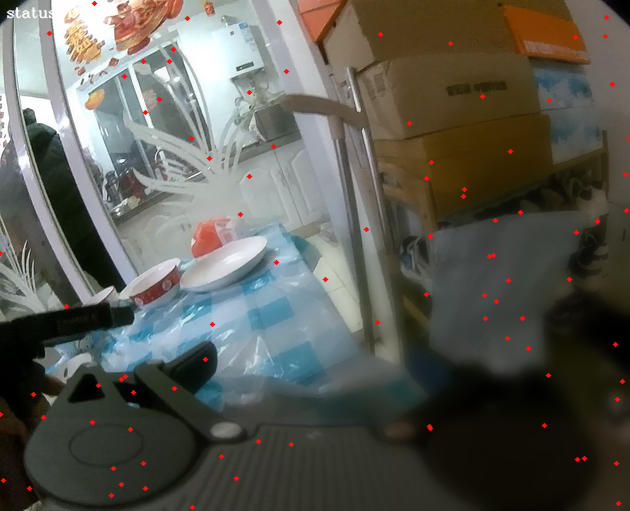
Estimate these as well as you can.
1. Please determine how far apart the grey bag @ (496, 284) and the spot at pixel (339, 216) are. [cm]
~48.2 cm
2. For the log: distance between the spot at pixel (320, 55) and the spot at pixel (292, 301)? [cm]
~45.9 cm
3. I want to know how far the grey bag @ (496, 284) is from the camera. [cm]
~38.6 cm
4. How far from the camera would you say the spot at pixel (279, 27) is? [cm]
~51.6 cm
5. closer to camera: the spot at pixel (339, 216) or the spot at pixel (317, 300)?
The spot at pixel (317, 300)
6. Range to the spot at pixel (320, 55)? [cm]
~44.1 cm
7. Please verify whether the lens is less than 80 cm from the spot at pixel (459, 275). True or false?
True
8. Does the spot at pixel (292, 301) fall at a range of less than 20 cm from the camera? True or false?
False
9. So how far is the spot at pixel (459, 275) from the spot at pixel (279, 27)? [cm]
~67.7 cm
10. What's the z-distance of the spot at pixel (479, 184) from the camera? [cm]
~35.7 cm
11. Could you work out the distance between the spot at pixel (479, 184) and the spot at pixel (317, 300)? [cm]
~28.1 cm
